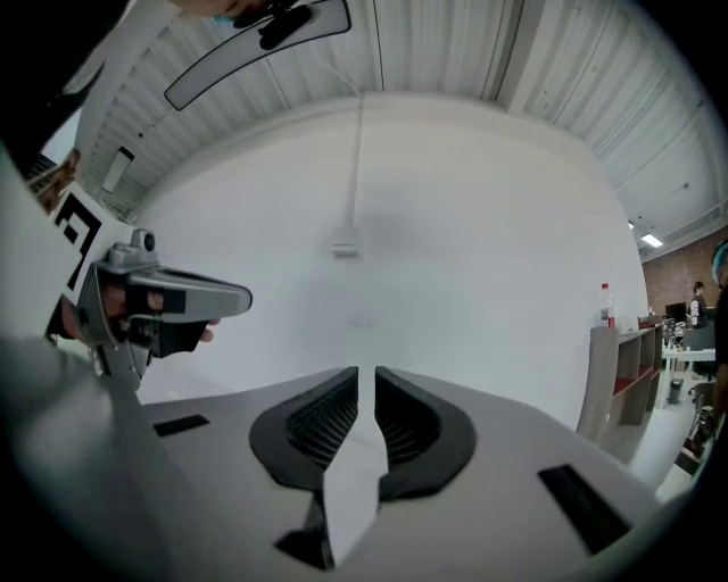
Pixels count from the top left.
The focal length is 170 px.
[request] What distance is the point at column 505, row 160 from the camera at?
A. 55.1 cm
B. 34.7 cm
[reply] A
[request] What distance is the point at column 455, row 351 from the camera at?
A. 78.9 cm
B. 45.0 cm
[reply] B
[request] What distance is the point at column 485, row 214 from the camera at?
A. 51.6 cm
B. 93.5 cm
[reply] A
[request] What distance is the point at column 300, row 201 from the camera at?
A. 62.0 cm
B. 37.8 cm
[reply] A
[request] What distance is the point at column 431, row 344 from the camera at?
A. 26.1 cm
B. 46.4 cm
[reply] B
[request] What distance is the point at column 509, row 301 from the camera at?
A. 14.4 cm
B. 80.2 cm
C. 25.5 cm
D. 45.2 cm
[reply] D
